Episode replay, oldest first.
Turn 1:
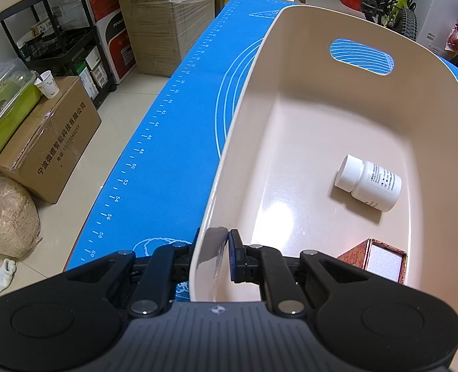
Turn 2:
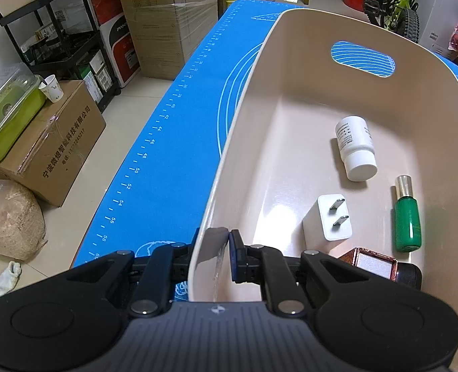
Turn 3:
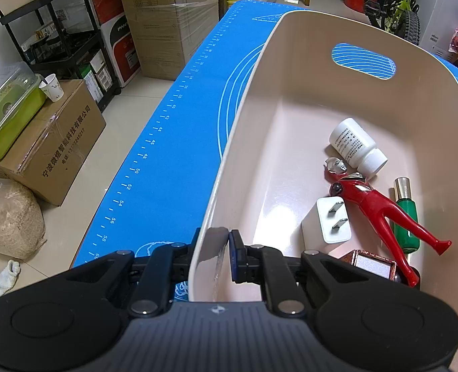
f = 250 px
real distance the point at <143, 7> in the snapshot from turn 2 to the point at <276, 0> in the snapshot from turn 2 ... 122 centimeters
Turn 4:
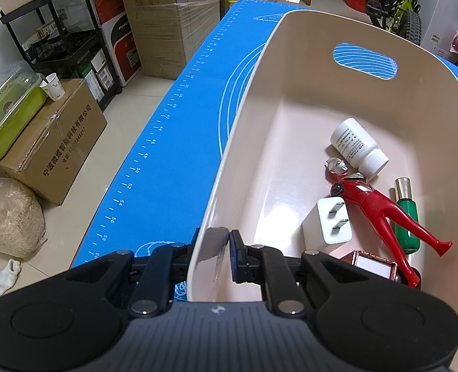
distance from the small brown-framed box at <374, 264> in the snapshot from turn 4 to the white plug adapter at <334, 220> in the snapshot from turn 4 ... 5 centimeters
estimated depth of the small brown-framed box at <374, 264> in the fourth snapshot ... 15 centimeters
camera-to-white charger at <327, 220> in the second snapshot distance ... 16 centimeters
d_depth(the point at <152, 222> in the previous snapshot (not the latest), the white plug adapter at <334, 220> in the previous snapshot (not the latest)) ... 5 centimeters
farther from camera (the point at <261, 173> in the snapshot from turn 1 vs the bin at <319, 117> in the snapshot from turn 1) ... the bin at <319, 117> in the snapshot from turn 1
